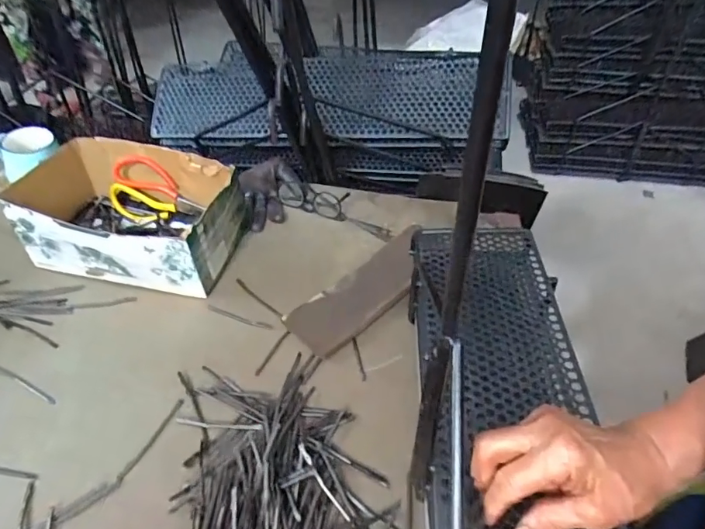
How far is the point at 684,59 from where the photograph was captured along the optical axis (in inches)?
58.45

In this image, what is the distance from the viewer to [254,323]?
0.611 meters

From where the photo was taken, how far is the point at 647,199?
5.305 ft

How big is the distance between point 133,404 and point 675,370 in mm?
1157

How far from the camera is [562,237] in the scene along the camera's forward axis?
1.666 m

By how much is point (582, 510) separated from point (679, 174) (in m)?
1.611

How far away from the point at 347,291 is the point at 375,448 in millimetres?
210

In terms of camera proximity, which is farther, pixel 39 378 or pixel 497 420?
pixel 39 378

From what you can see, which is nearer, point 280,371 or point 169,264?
point 280,371

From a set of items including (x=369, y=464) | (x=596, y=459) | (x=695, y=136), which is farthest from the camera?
(x=695, y=136)

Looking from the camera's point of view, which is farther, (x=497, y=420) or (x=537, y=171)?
(x=537, y=171)

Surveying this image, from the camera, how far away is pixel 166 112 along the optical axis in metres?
0.888

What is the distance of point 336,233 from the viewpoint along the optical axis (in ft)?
2.424

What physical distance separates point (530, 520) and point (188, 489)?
0.306 meters

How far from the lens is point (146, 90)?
1.688 m

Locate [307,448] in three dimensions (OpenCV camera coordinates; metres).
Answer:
(-0.045, 0.180, 0.469)

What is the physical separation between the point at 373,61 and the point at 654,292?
1.013 metres

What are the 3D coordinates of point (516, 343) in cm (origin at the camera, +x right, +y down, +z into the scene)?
(16.0, 7.7, 47.9)

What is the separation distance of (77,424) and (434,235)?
470 mm

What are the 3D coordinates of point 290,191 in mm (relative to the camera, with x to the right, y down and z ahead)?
(-103, -120, 789)

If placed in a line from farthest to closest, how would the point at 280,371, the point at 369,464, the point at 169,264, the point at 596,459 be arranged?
the point at 169,264 > the point at 280,371 > the point at 369,464 > the point at 596,459

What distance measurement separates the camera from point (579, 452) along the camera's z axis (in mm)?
326

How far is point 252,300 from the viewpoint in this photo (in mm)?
637
